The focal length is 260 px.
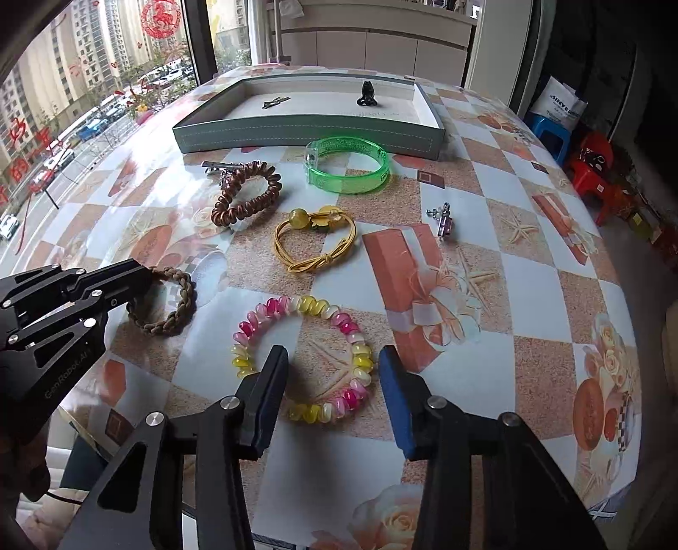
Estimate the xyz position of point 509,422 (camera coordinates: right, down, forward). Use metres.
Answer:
(0.057, 0.043, 0.061)

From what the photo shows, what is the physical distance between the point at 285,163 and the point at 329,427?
8.39 inches

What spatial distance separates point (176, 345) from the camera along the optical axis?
12.9cm

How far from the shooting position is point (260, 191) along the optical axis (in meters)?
0.20

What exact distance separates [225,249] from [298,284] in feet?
0.20

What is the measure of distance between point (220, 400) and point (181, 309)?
0.274ft

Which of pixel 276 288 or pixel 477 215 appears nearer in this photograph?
pixel 276 288

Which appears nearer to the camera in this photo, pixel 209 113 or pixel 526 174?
pixel 526 174

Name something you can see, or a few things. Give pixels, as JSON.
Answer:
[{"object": "bead bracelet", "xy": [297, 309]}, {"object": "yellow cord bracelet", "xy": [314, 239]}]

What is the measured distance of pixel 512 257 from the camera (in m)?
0.16

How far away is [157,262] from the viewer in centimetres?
16.0

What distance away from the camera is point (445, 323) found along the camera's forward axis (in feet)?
0.45

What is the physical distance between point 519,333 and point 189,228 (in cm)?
24.3

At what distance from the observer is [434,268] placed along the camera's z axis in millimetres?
156

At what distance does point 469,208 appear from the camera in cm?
18.7

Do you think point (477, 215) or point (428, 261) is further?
point (477, 215)

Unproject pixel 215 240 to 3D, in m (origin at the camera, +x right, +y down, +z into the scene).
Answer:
(-0.083, -0.034, 0.169)

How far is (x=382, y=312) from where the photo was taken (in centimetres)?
14.0
